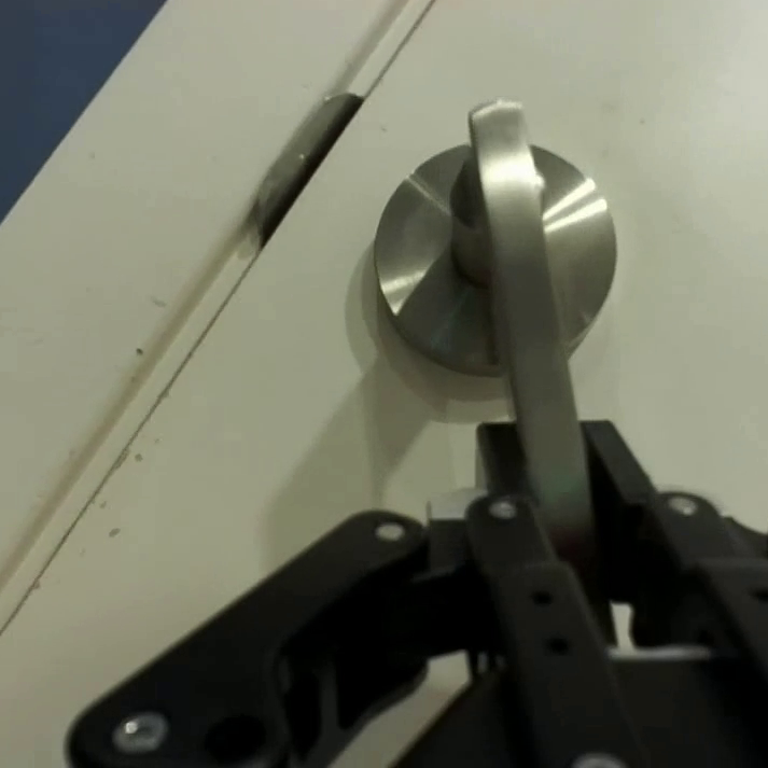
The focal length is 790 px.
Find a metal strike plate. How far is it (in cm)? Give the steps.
Pixel: (309, 165)
Edge pixels: (252, 229), (345, 92)
Span in the image = sqrt((345 - 252)**2 + (229 - 92)**2) = 166 px
Actual span ~ 5.3 cm
Depth = focal length * actual span / span in the image = 790 * 5.3 / 166 = 25.2 cm
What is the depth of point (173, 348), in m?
0.241
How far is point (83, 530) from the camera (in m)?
0.235
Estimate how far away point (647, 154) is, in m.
0.242
